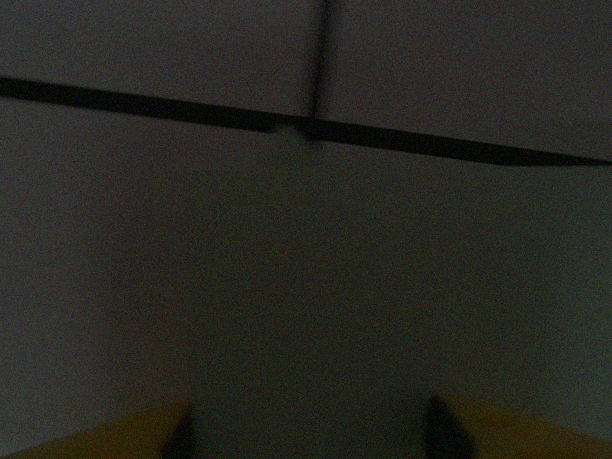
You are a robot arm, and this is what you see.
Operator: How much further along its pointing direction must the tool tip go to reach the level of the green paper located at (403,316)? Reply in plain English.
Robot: About 0.014 meters.
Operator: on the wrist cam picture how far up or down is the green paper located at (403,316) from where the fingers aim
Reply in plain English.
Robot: Looks like 0.016 meters up.
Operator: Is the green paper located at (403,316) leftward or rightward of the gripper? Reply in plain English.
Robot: Should be right.
